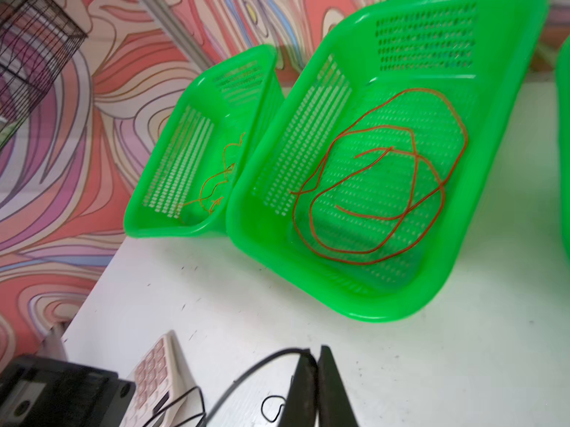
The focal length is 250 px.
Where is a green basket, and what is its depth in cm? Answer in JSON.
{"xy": [229, 103], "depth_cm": 59.6}
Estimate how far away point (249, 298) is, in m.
0.374
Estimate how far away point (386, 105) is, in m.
0.401
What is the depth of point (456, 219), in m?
0.196
